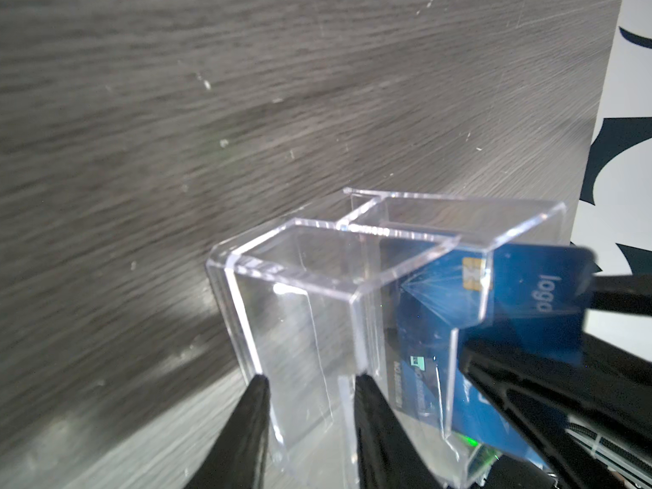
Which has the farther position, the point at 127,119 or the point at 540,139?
the point at 540,139

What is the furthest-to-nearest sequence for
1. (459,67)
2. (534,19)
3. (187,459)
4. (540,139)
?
(540,139) → (534,19) → (459,67) → (187,459)

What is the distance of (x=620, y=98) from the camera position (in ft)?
1.288

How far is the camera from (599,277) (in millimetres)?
109

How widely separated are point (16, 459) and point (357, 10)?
150 millimetres

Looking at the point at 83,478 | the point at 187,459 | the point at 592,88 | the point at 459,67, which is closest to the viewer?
the point at 83,478

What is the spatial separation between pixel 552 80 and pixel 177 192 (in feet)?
0.938

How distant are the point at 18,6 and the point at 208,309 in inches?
2.93

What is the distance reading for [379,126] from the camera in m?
0.114

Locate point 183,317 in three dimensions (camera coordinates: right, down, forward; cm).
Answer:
(-4.2, 2.0, 8.2)

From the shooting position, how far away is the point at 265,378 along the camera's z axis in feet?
0.297

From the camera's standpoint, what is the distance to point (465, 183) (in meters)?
0.178

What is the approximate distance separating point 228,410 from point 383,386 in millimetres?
62

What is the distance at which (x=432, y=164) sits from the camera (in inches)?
5.78

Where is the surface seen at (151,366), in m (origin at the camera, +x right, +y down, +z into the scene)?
(-0.051, 0.033, 0.079)

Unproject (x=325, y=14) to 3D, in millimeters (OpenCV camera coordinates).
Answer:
(-1, -67, 86)

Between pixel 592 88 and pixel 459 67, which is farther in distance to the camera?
pixel 592 88

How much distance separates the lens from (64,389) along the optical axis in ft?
0.215

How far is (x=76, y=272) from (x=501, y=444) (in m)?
0.146

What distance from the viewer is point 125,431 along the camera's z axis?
0.079m

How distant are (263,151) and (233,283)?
39mm

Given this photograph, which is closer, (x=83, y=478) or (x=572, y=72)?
(x=83, y=478)

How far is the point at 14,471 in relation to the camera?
63mm
